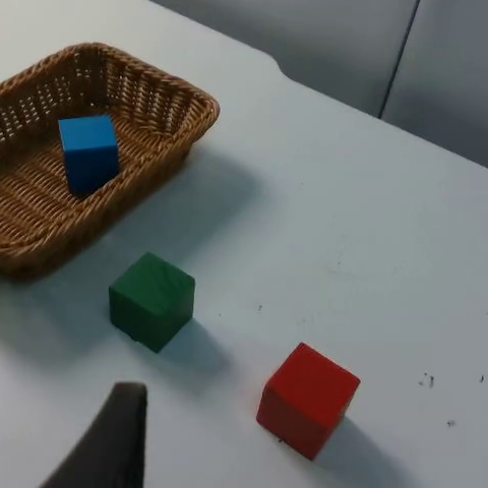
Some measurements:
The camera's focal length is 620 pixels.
Question: Once the image is turned upside down by a half-turn rotation, is the red cube at (307,397) on the left or right of the green cube at (150,297)?
Answer: left

Question: Suppose the green cube at (150,297) stays put and the red cube at (307,397) is blown away from it. Would the red cube at (307,397) drift to the right in the photo?
Answer: yes

